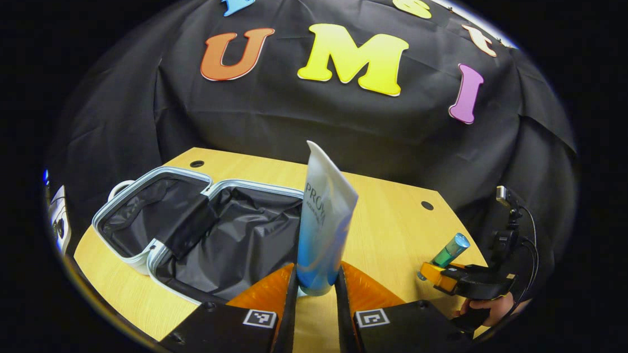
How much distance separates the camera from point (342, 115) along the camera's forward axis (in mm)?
560

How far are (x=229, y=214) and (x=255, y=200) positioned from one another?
0.071 metres

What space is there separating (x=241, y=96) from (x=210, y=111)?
153 millimetres

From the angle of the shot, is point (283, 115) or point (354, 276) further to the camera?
point (283, 115)

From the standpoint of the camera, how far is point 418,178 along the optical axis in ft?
2.113

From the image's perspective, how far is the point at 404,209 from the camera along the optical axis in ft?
1.586

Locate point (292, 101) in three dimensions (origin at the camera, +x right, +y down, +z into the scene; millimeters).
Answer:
(-74, -292, 554)

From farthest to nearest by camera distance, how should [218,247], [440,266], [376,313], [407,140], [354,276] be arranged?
[407,140] > [218,247] > [440,266] > [354,276] > [376,313]

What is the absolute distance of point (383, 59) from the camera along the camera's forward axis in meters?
0.434

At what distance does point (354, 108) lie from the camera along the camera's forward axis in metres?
0.540

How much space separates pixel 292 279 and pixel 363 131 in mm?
570

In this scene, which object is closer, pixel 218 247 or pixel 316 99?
pixel 218 247

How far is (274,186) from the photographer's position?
0.381 m

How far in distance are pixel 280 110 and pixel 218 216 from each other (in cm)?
43.9

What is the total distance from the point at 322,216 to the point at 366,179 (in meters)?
0.560

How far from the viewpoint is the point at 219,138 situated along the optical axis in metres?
0.640

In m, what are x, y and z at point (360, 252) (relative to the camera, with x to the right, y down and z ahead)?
(0.094, 0.175, 0.322)

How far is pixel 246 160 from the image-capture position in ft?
2.025

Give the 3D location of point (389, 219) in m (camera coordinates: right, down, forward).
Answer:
(0.201, 0.129, 0.431)

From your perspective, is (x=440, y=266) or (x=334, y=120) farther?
(x=334, y=120)

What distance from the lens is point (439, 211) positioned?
49.4cm

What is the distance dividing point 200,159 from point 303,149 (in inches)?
15.64

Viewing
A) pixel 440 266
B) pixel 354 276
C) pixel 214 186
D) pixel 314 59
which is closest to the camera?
pixel 354 276
